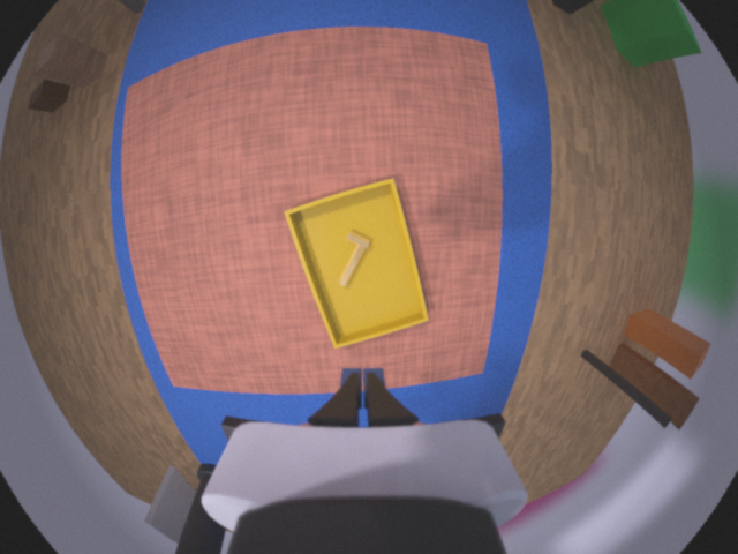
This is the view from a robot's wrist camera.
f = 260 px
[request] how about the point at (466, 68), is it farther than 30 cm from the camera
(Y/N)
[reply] N.
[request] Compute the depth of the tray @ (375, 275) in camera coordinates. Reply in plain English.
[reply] Around 23.4 cm.
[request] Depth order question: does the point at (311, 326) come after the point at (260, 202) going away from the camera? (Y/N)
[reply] Y.
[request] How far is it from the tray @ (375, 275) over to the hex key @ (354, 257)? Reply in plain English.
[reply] It's about 2.7 cm.
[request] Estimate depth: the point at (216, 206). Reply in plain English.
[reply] 20.5 cm or so.
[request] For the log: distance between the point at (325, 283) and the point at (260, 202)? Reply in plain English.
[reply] It comes to 9.5 cm.
